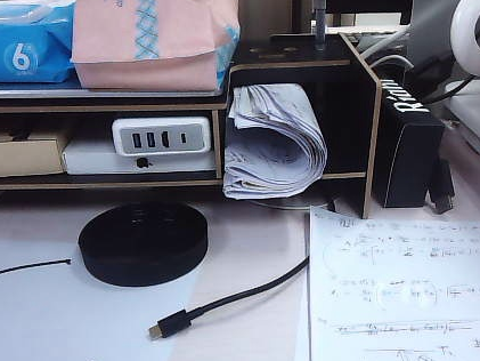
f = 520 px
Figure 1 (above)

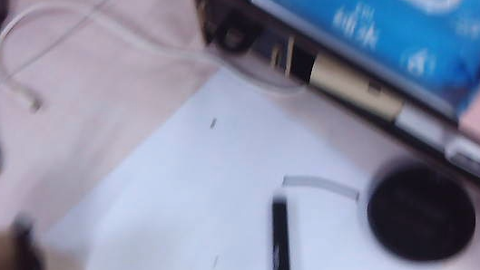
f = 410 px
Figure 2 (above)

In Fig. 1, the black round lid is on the left.
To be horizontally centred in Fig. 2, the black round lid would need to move left.
